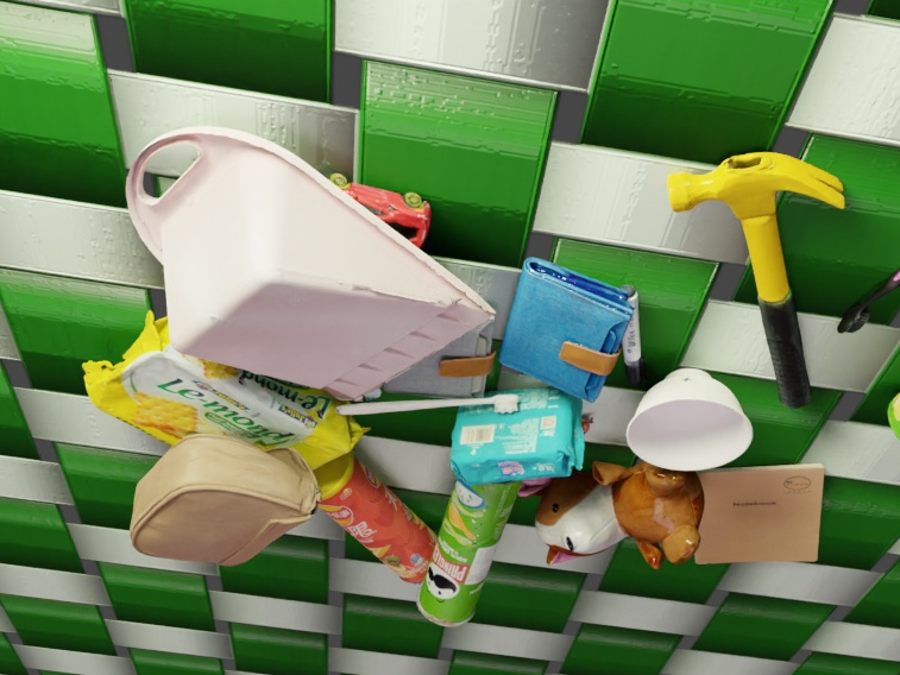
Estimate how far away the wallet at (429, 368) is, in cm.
102.6
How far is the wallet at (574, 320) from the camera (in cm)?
97.8
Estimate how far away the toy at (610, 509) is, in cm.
117.1
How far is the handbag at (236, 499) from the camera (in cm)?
108.5
